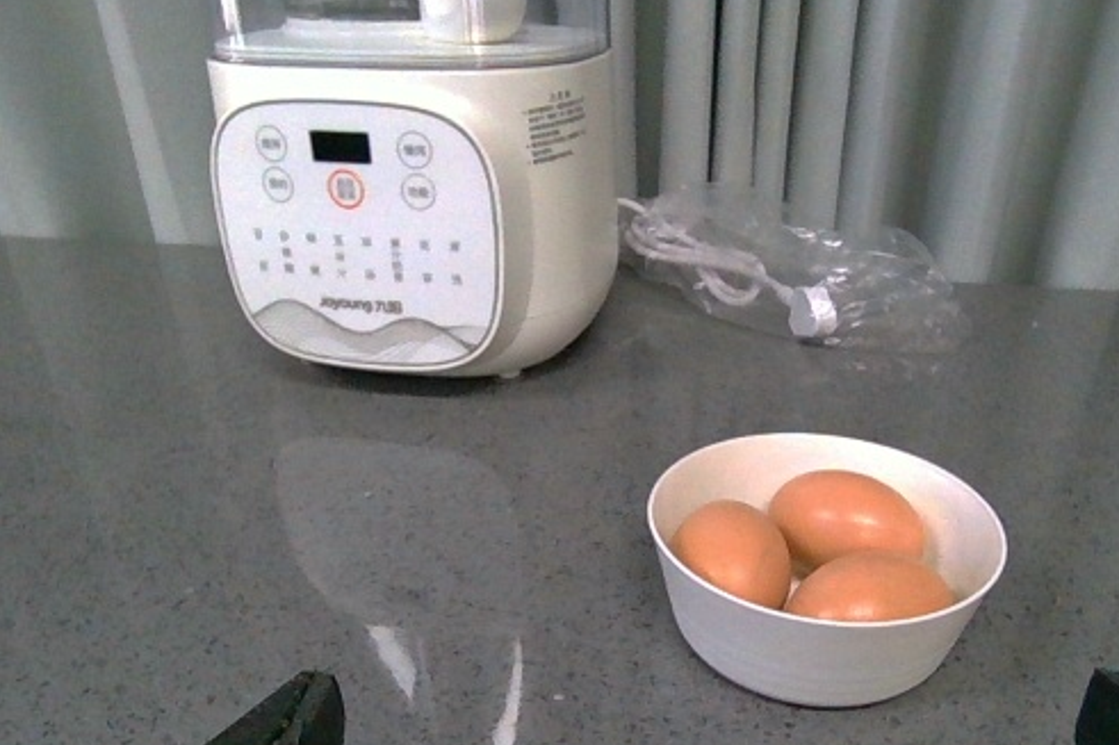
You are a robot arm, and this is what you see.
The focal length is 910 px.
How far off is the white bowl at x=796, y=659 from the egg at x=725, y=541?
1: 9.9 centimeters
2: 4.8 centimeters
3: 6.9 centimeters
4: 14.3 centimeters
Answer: 2: 4.8 centimeters
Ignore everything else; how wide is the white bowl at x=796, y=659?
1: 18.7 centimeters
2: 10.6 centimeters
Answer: 2: 10.6 centimeters
